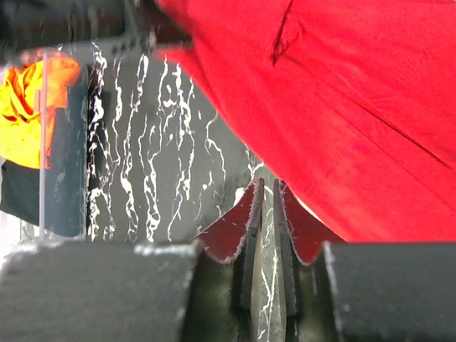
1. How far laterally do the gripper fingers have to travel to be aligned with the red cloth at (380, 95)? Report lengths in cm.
right by 10.9
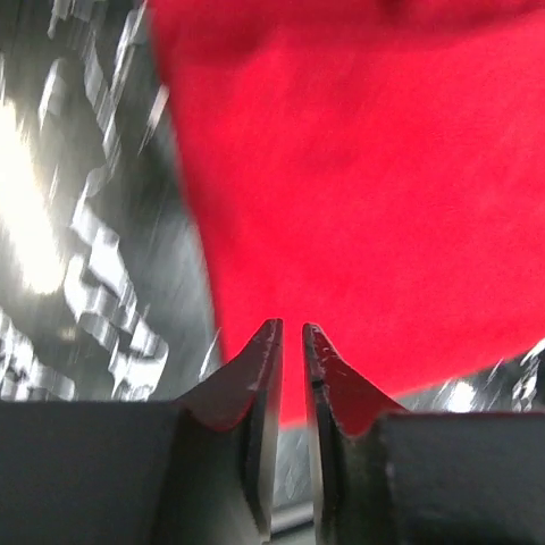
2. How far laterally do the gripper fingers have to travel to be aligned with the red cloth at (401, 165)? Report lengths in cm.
right by 5.2
